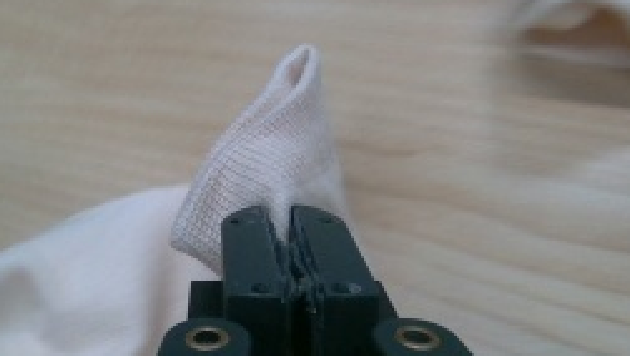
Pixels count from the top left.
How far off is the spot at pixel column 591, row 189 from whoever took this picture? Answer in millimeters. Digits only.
158
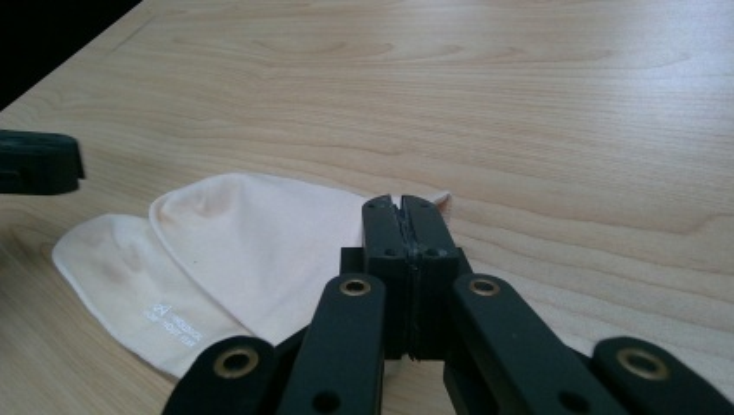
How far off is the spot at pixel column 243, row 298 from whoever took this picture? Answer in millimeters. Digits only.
168
